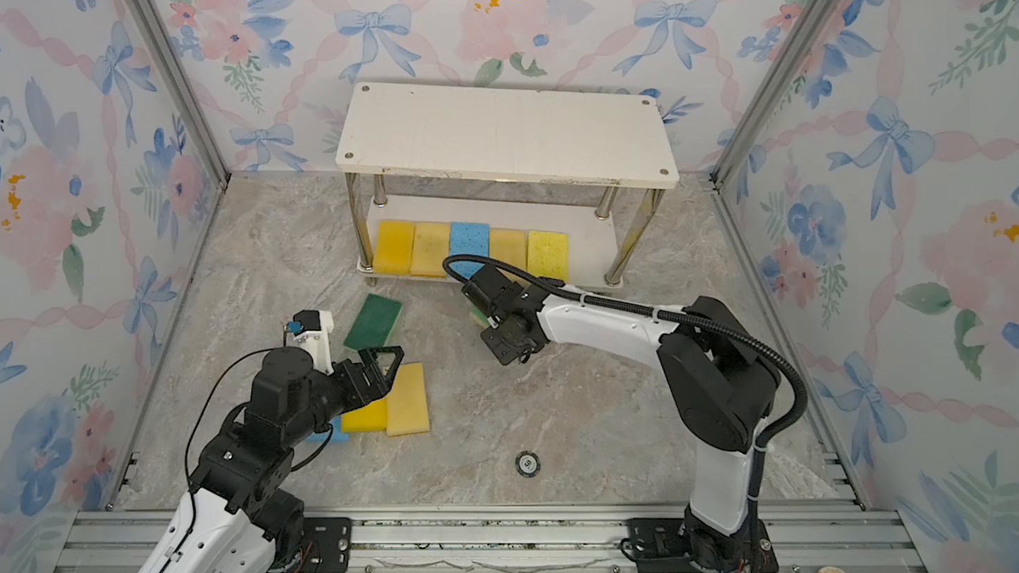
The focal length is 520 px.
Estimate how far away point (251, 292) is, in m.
1.035
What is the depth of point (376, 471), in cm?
82.4
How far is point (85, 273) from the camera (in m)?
0.784
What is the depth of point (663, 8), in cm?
96.3
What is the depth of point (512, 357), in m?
0.843
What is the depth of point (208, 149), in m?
1.183
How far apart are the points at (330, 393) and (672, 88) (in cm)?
90.9
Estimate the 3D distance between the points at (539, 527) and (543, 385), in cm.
22.0
